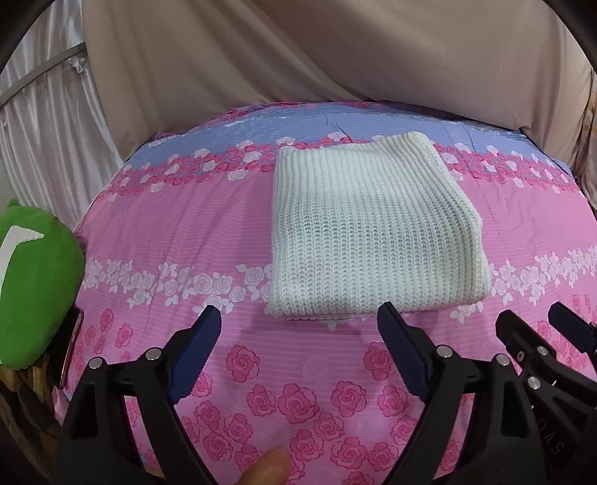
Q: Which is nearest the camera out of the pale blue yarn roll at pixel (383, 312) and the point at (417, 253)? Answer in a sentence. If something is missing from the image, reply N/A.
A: N/A
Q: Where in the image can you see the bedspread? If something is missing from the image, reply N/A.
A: (179, 231)
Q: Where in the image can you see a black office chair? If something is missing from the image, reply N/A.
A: N/A
